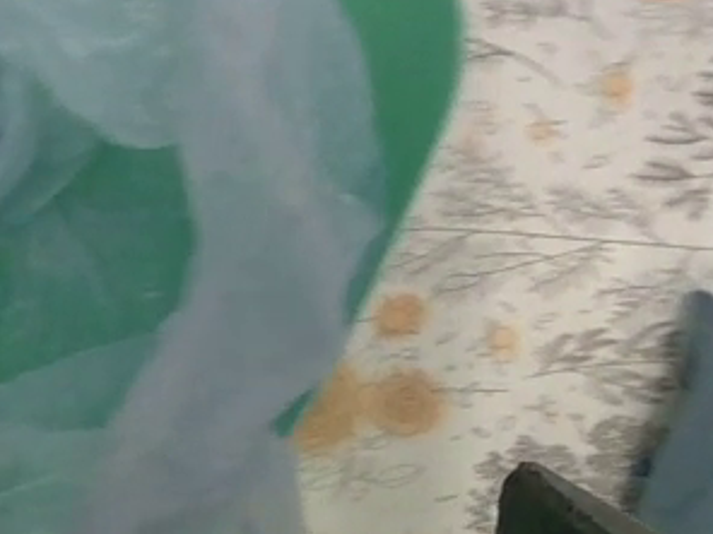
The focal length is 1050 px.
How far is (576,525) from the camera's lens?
0.116m

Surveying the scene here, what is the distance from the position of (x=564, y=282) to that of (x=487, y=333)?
0.135 ft

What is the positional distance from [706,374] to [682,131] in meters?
0.123

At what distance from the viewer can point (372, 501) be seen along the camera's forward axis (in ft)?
1.439

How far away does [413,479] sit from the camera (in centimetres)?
44.2

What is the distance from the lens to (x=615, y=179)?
48.4 centimetres

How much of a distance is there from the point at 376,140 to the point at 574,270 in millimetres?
280

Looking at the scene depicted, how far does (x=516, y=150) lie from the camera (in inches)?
19.07

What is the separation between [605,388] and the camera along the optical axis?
458 mm

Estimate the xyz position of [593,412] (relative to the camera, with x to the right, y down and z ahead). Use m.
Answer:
(0.100, 0.063, 0.455)

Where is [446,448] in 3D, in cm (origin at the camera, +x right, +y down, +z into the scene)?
(3.8, 7.8, 44.7)

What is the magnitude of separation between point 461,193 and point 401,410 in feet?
0.333

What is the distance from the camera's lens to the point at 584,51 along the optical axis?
49.9 centimetres

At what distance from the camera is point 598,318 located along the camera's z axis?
466 millimetres

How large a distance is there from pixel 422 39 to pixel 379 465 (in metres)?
0.262

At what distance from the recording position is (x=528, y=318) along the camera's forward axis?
46.4 cm

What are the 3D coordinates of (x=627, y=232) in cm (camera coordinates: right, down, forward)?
(11.7, -1.4, 47.8)
